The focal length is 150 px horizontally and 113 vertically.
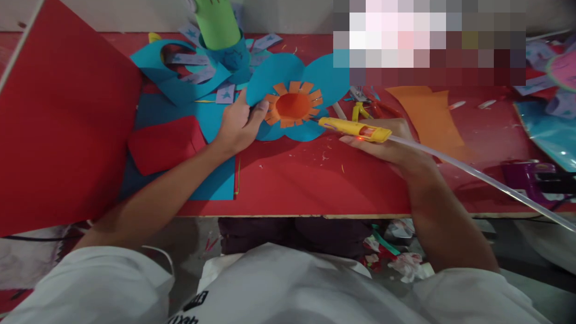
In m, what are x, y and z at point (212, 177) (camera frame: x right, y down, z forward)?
(-0.144, 0.038, 0.272)

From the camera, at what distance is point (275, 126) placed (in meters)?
0.263

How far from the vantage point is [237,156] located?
0.945 ft

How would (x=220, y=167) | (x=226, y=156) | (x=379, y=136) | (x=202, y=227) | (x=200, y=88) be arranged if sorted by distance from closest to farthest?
(x=379, y=136) → (x=226, y=156) → (x=220, y=167) → (x=200, y=88) → (x=202, y=227)

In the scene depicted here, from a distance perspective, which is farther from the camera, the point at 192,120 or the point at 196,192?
the point at 192,120

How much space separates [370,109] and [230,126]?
298 millimetres

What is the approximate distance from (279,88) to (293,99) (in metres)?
0.083

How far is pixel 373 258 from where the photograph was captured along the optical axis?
35.73 inches

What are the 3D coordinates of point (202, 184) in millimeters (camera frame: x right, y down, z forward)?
(-161, 56, 267)

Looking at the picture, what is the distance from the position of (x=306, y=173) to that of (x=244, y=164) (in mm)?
123

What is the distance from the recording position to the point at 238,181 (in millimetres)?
277

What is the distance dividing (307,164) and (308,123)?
0.102m

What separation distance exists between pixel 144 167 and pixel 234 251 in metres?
0.336

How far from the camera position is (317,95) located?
223 millimetres

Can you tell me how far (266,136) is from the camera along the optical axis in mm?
285

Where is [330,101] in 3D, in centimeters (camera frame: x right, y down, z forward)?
(6.6, -12.6, 23.9)

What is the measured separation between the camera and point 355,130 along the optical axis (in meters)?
0.216

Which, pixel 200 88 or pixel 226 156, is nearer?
pixel 226 156

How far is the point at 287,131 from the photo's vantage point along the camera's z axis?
0.285 meters

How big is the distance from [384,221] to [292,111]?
74.8 centimetres

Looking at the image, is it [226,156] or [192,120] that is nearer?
[226,156]

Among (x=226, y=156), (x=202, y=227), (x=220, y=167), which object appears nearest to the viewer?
(x=226, y=156)

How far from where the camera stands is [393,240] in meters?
0.675
